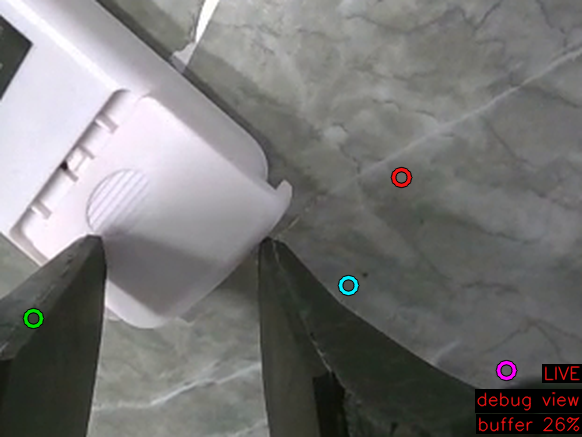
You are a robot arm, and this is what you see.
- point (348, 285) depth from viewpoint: 15.9 centimeters
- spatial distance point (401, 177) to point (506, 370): 4.7 centimeters
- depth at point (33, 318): 9.7 centimeters
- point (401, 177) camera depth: 14.4 centimeters
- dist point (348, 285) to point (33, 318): 7.7 centimeters
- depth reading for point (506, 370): 15.9 centimeters
